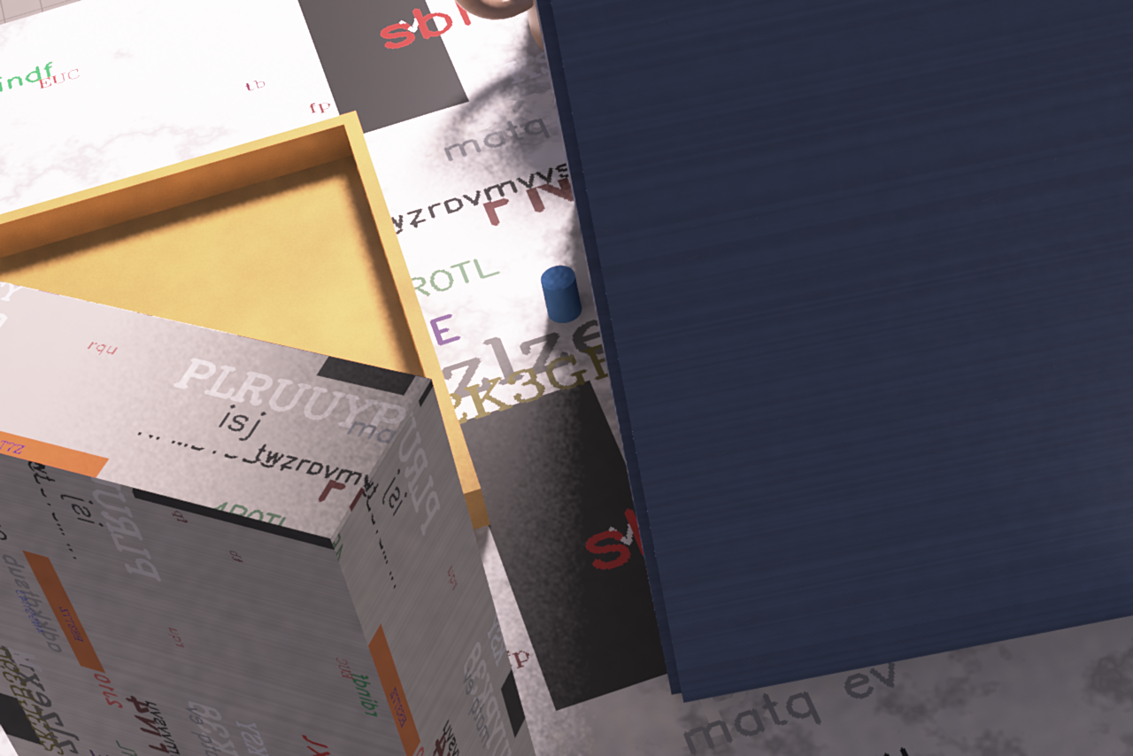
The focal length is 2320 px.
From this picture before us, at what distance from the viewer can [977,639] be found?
79.2 centimetres

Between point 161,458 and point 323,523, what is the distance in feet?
0.18

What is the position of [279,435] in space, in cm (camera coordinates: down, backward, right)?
(1.5, -61.7, -7.6)

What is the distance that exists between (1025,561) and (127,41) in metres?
0.54

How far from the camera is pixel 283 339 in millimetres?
942

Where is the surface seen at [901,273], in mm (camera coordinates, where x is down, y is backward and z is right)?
(-30, -661, 95)

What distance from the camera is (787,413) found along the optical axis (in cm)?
69.7

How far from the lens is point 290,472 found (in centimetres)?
60.7

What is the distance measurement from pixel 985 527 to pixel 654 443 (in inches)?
4.82

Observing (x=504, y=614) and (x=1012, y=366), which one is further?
(x=504, y=614)

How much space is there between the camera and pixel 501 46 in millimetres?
1055

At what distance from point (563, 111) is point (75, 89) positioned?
20.75 inches

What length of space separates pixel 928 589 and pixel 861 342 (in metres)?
0.12

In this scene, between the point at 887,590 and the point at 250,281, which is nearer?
the point at 887,590

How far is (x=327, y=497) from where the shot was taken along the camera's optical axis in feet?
1.97

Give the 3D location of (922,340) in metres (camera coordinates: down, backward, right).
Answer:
(-0.011, -0.682, 0.105)

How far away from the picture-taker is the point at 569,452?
881 millimetres

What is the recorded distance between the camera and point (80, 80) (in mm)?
1084

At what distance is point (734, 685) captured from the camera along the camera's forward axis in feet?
2.60

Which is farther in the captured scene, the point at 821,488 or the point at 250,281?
the point at 250,281

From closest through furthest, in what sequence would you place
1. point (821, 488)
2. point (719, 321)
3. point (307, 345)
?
point (719, 321) → point (821, 488) → point (307, 345)

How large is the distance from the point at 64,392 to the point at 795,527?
0.24 m

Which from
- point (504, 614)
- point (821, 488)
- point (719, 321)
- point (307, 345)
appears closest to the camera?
point (719, 321)
